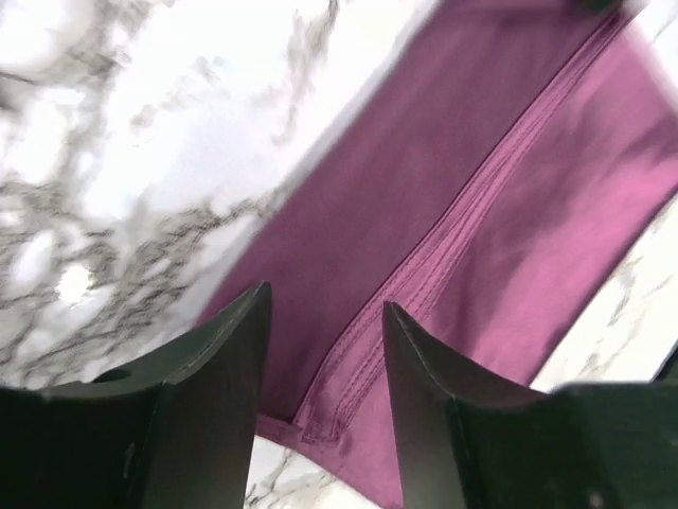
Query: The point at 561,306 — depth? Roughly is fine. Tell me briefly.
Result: Roughly 0.23 m.
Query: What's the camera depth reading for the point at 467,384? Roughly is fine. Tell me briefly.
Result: Maybe 0.08 m.
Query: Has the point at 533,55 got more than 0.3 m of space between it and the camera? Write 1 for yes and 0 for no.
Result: 0
